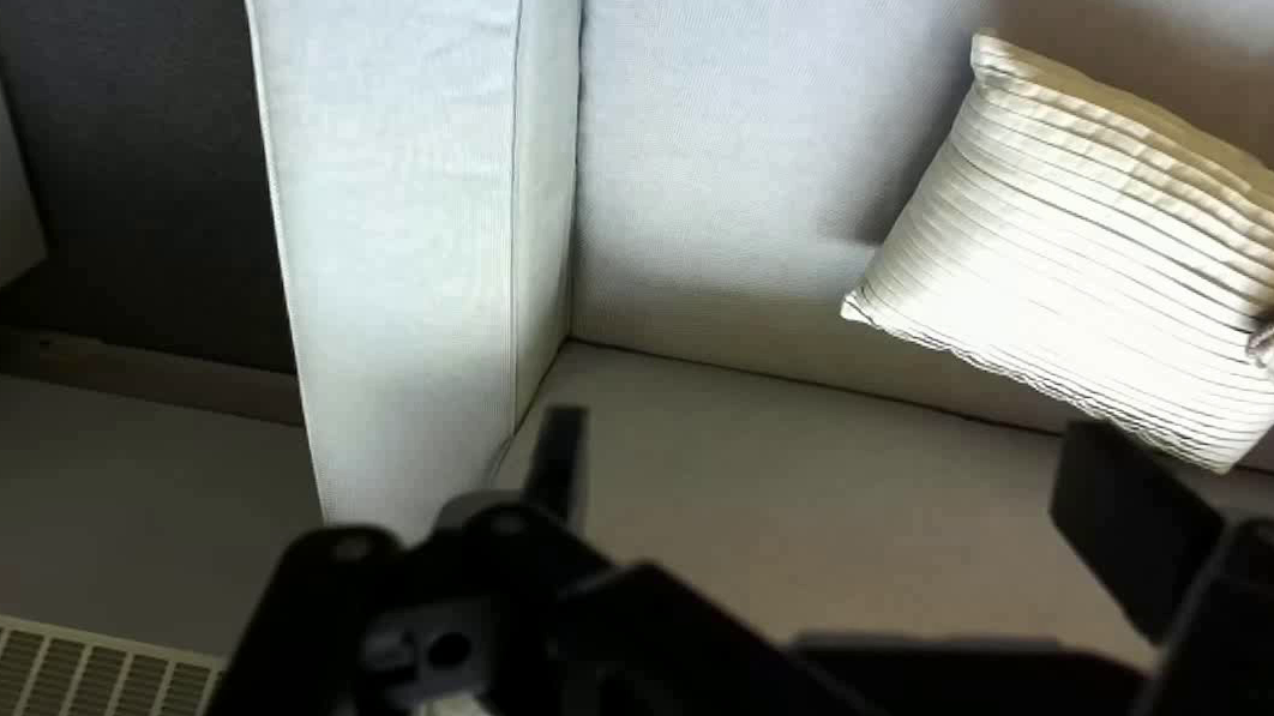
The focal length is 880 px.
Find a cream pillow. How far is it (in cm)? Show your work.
Location: (1095, 266)
Edge pixels: (1063, 400), (1181, 119)
Span in pixels = √((1181 − 1063)² + (400 − 119)²) = 305 px
Actual span ≈ 24.4 cm
Distance = focal length × actual span ÷ span in pixels = 880 × 24.4 ÷ 305 = 70.4 cm
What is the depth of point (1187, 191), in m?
0.64
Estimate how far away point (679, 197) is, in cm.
83.6
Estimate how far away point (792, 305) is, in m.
0.89
